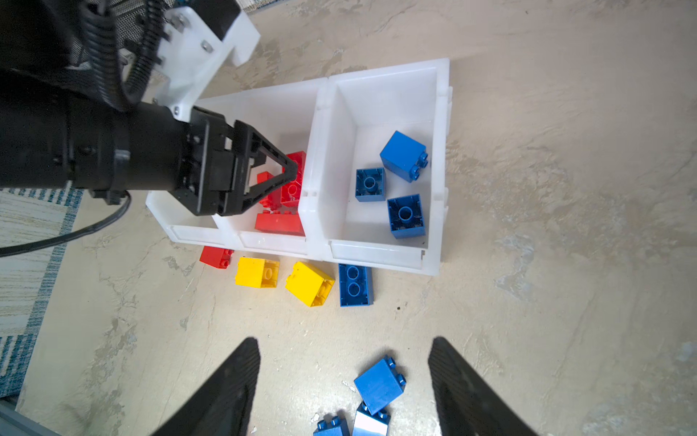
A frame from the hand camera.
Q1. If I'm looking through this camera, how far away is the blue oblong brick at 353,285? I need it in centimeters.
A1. 26.6 centimeters

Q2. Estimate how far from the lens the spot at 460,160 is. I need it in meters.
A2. 0.274 meters

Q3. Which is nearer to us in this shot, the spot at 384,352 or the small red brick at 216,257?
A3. the spot at 384,352

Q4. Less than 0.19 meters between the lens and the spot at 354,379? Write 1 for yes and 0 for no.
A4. 0

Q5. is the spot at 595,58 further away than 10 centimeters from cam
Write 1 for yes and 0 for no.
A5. 1

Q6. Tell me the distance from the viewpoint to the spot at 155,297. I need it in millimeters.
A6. 385 millimeters

